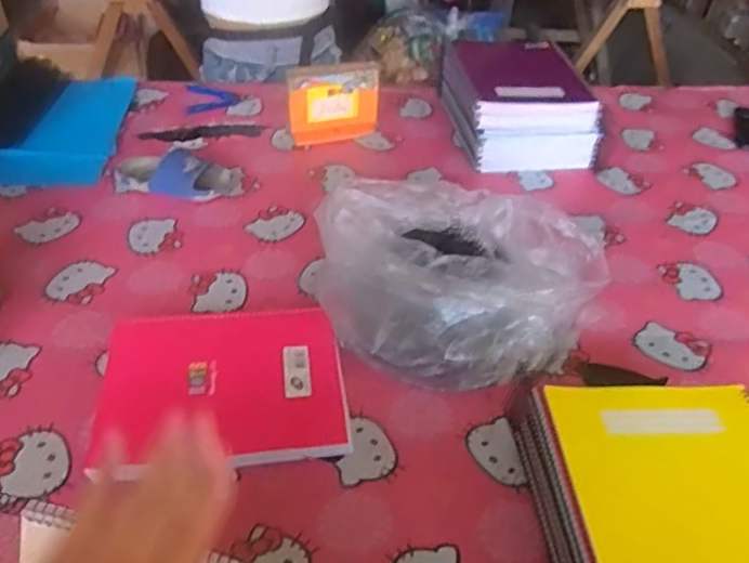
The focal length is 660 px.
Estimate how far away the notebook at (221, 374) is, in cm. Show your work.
Opposite edges: (93, 418), (346, 396)
True size: about 27.4 cm
Size in pixels = sqrt((346 - 93)^2 + (418 - 396)^2) = 254 px
Depth = focal length * true size / size in pixels = 660 * 27.4 / 254 = 71.2 cm
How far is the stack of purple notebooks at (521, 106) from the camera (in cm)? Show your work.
Opposite edges: (445, 106), (601, 106)
True size: about 27.5 cm
Size in pixels = 601 - 445 = 156 px
Depth = focal length * true size / size in pixels = 660 * 27.5 / 156 = 116.3 cm
